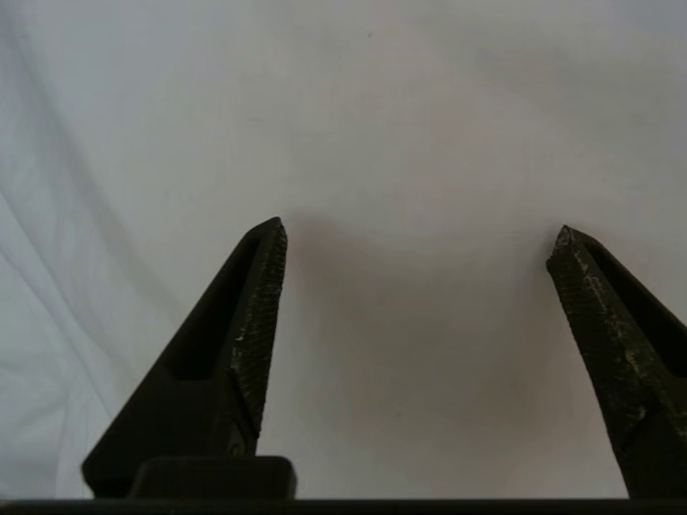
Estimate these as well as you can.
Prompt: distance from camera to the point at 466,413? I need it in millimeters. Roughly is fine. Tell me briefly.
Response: Looks like 179 mm.

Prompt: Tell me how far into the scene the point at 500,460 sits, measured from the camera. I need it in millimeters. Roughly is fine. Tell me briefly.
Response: It's 176 mm away.

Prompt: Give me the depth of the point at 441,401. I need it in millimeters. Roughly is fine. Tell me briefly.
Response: I'd say 181 mm.

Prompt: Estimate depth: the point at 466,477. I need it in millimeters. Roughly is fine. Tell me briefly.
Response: The camera is 178 mm from the point at 466,477.

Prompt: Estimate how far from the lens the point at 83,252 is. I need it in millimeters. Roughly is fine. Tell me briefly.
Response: About 213 mm.

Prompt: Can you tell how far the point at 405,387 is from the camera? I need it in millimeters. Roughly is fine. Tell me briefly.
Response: It's 184 mm away.

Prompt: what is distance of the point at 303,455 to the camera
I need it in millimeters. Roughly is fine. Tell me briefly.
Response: About 191 mm.

